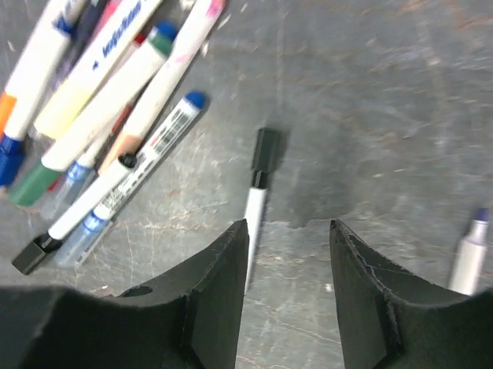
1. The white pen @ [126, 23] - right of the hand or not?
No
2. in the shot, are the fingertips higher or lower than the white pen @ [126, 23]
The fingertips are lower in the shot.
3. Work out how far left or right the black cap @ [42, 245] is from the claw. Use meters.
It comes to 0.146 m to the left.
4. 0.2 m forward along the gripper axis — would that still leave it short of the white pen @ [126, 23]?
No
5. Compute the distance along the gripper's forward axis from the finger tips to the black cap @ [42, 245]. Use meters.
0.019 m in the pointing direction.
